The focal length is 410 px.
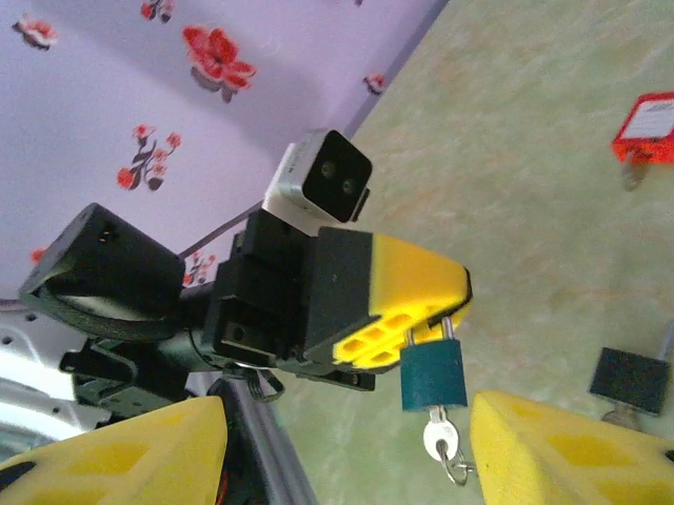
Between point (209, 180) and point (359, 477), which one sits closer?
point (359, 477)

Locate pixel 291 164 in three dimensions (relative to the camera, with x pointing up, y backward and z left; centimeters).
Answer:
(4.8, -22.2, 2.6)

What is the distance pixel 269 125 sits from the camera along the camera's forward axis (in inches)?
27.16

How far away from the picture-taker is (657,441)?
0.214 ft

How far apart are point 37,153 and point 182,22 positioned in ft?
0.91

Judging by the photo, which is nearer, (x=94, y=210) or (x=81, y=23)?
(x=94, y=210)

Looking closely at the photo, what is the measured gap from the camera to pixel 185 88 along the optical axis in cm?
62.1

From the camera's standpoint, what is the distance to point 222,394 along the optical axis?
527 mm

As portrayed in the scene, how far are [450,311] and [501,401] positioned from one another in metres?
0.08

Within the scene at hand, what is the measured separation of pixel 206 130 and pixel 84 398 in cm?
48.0

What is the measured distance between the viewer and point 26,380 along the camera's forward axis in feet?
0.85

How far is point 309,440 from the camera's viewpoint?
1.261ft

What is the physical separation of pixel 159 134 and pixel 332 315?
0.57 metres

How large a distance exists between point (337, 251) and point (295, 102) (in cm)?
58.3

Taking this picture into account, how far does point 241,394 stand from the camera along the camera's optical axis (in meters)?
0.51

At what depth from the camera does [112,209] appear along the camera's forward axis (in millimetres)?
632

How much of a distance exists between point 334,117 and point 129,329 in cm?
59.5

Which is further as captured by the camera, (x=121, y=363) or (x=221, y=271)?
(x=121, y=363)

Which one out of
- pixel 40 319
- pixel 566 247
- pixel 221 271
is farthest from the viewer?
pixel 566 247

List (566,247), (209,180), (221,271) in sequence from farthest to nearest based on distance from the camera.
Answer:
(209,180) → (566,247) → (221,271)

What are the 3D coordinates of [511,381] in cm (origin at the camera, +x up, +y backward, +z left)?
(-8.6, -27.3, -11.5)

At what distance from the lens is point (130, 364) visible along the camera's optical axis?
0.26 meters

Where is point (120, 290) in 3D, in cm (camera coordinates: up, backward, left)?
(-1.9, -20.9, 11.3)
